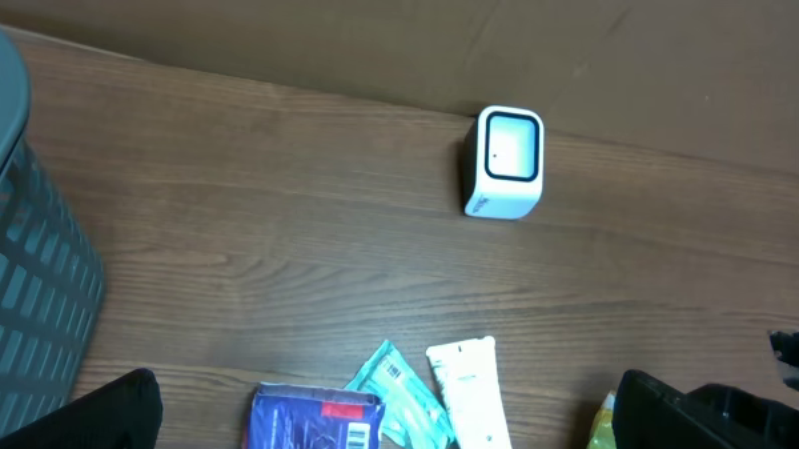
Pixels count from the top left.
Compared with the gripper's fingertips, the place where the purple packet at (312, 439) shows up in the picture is lower.
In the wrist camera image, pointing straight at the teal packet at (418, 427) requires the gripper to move down.
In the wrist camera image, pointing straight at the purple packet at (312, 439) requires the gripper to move down.
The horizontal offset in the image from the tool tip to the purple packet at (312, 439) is 59 mm left.
